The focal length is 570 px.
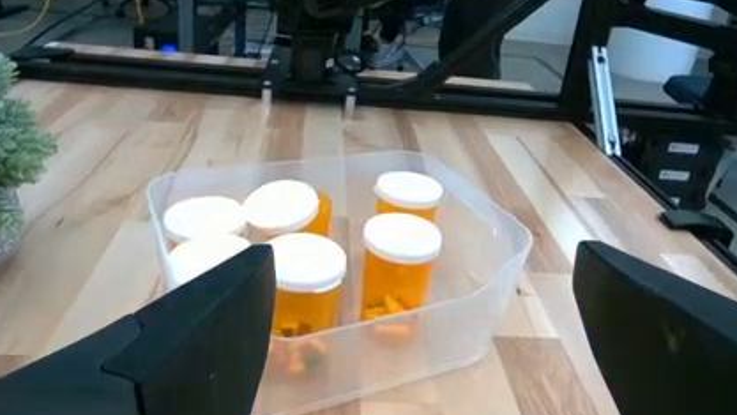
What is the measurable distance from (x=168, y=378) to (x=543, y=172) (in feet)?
2.002

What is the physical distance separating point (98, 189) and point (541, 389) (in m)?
0.391

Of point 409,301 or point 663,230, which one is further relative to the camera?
point 663,230

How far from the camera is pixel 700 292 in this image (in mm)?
81

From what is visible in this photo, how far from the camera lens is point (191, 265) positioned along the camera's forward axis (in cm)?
29.6

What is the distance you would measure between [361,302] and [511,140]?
1.371 feet

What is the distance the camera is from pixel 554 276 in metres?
0.454

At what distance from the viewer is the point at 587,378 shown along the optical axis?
360 mm

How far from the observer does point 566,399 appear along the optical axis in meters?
0.342

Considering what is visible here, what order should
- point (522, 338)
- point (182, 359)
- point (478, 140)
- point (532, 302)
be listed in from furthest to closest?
point (478, 140) → point (532, 302) → point (522, 338) → point (182, 359)

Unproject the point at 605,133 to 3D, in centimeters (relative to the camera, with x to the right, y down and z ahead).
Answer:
(30.0, -9.4, 71.2)

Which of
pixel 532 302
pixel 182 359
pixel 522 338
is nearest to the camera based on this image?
pixel 182 359

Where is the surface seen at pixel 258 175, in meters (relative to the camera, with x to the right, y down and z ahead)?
(-0.075, -0.022, 0.394)

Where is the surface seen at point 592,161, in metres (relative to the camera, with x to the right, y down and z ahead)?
(0.269, -0.055, 0.677)

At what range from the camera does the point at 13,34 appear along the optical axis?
3.501m

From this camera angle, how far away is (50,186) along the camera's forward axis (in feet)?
1.631

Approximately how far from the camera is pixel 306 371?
30.0 cm

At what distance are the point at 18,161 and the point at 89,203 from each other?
13.9 centimetres

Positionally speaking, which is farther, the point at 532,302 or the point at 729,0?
the point at 729,0

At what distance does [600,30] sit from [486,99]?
173 mm

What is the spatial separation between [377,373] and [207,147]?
362mm

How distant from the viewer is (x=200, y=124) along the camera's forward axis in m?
0.657

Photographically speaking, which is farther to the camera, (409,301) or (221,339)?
(409,301)
